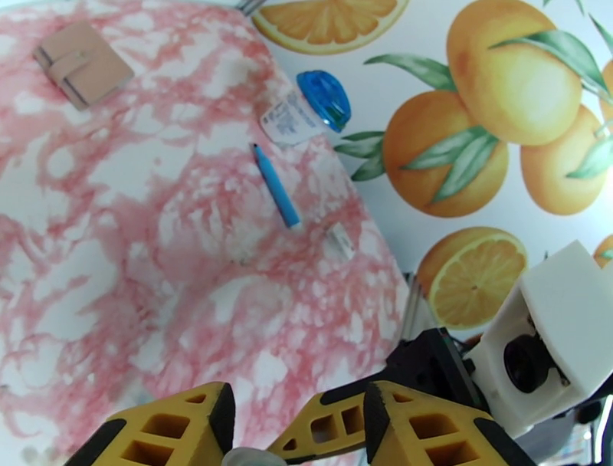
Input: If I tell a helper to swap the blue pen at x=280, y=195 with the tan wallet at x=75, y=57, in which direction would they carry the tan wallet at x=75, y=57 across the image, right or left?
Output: Right
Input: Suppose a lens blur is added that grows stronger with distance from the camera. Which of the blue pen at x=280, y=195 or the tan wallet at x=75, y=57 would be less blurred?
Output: The tan wallet
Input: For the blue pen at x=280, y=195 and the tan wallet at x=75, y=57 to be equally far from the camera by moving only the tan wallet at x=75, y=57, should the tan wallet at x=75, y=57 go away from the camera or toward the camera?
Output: Away from the camera
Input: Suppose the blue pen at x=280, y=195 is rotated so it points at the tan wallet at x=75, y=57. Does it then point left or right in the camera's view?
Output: Left
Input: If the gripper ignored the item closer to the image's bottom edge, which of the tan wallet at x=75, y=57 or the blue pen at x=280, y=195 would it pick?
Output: The tan wallet
